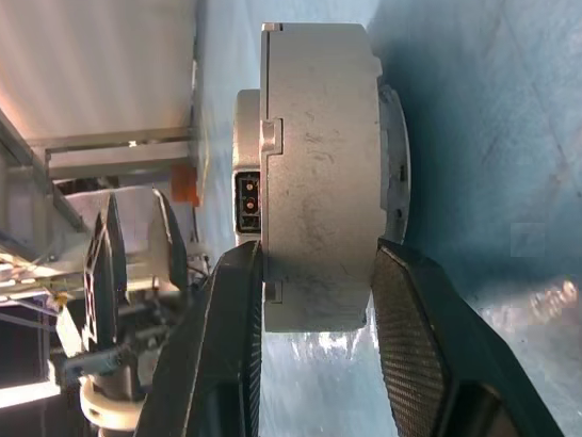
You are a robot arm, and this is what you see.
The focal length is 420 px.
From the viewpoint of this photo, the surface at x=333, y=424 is 9.3 inches away.
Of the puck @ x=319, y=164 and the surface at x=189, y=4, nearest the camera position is the puck @ x=319, y=164.
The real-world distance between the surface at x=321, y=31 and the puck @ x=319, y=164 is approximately 1.5 inches.
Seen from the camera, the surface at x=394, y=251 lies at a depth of 3.4 inches.
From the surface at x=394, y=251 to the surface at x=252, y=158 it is 1.6 inches.
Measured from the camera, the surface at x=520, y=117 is 3.4 inches away.
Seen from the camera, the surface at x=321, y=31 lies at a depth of 4.2 inches.
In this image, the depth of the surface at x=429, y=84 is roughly 4.5 inches.
